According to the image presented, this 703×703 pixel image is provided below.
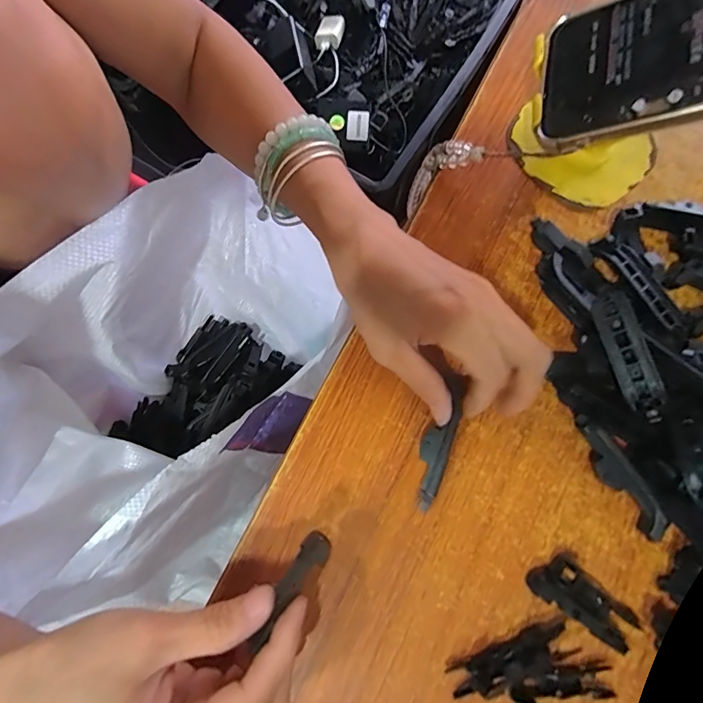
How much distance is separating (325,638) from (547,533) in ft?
0.45

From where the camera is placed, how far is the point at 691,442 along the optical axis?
0.22 meters

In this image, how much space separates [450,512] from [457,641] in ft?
0.22

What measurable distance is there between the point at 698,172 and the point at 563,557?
0.910ft

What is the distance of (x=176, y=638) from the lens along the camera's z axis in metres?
0.17

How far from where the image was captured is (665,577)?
0.772 ft

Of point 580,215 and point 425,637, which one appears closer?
point 425,637

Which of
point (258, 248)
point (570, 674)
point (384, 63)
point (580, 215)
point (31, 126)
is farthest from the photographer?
point (384, 63)

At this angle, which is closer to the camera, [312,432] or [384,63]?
[312,432]

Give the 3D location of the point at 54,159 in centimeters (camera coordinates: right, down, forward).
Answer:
(-12.5, -8.1, 17.7)

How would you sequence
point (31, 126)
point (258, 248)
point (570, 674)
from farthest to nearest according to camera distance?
point (258, 248) → point (570, 674) → point (31, 126)

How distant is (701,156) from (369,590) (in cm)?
36.4

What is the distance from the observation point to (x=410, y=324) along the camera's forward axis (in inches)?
8.07

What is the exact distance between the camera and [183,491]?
280mm

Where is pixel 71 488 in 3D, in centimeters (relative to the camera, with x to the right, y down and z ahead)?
(-21.4, 10.5, 32.0)

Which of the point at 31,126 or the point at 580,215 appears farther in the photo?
the point at 580,215

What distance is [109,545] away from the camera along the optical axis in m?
0.26

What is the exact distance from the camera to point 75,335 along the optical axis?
28.8 centimetres

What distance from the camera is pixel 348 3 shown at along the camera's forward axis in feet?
2.29

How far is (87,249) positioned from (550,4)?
14.51 inches

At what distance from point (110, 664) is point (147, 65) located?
32.4 cm

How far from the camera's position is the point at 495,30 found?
71.4 cm

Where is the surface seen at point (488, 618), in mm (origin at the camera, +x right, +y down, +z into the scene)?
(76, 148, 232)
